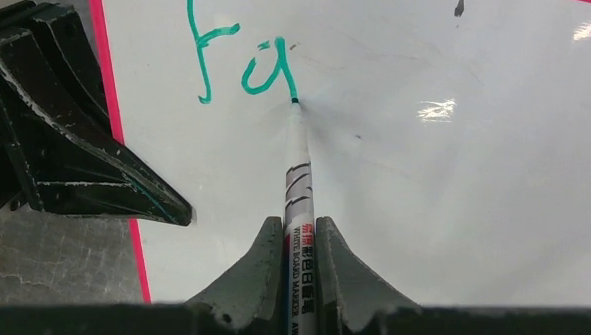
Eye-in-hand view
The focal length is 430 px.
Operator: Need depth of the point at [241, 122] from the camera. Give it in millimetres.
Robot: The point at [241, 122] sits about 191 millimetres away.
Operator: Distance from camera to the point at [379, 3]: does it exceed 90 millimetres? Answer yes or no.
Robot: Yes
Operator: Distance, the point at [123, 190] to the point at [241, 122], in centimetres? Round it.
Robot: They're about 8 centimetres apart.
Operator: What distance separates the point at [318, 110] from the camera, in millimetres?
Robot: It's roughly 177 millimetres from the lens.
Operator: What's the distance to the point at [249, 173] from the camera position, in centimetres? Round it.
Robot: Looks like 21 centimetres.
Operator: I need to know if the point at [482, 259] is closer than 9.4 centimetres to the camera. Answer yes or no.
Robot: No
